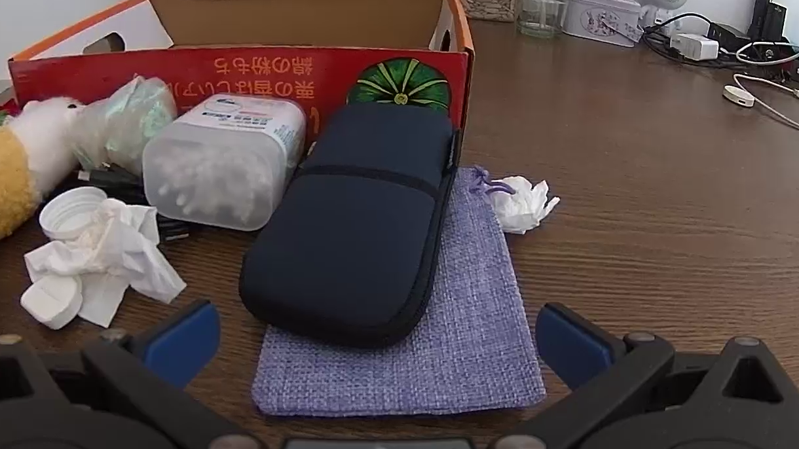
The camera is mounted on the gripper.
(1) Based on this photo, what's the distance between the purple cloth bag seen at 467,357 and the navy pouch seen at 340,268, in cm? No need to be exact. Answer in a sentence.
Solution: My estimate is 6 centimeters.
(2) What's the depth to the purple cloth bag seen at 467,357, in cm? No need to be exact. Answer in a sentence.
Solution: The depth is 16 centimeters.
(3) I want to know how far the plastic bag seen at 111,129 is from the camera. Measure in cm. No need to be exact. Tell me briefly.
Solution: Maybe 23 centimeters.
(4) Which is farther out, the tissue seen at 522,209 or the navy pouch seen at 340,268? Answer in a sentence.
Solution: The tissue, it's more distant.
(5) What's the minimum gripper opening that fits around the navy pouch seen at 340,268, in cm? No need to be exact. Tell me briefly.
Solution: Somewhere near 7 centimeters.
